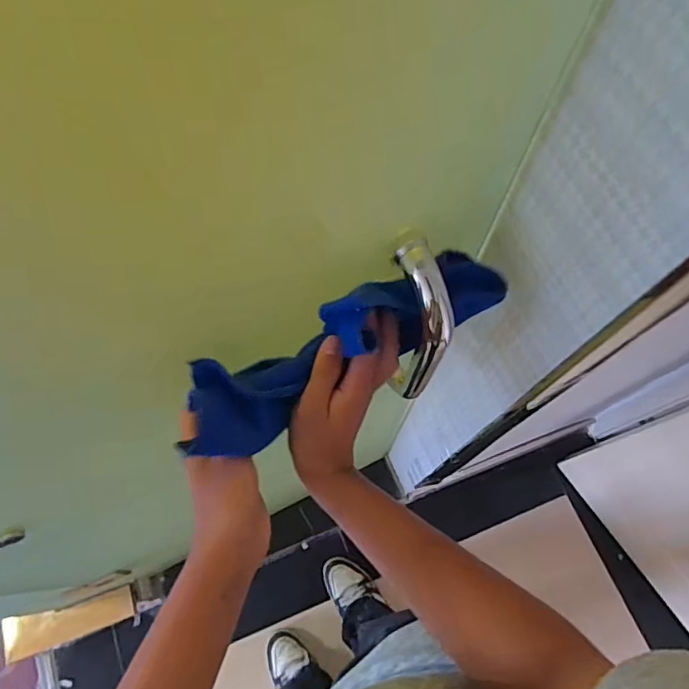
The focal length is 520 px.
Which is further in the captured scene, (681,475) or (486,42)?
(681,475)

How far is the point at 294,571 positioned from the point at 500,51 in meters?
1.172

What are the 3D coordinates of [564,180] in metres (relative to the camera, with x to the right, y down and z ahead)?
(0.142, -0.106, 0.334)

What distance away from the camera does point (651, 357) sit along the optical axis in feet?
3.476

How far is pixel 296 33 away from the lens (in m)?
0.614

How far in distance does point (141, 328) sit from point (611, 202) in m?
0.505

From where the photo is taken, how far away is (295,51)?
62.0 centimetres

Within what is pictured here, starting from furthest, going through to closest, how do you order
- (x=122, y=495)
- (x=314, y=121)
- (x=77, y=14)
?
(x=122, y=495)
(x=314, y=121)
(x=77, y=14)

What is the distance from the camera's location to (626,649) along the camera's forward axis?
1106 mm

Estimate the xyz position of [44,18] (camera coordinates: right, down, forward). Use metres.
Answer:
(-0.301, -0.327, 0.522)

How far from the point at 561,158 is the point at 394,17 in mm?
377

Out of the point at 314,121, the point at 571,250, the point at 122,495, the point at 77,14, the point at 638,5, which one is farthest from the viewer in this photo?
the point at 122,495

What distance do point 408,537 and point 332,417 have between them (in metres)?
0.108

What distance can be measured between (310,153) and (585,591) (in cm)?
113.4

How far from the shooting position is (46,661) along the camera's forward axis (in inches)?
46.95

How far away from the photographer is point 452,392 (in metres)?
0.729

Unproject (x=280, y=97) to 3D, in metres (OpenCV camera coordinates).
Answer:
(-0.078, -0.301, 0.633)

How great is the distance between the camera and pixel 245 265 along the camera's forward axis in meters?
0.665

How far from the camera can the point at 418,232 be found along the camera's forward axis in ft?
2.160

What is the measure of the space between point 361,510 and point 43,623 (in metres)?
1.104

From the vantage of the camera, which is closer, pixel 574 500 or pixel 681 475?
pixel 681 475

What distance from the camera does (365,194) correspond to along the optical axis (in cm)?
66.3

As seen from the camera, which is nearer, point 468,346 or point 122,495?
point 468,346
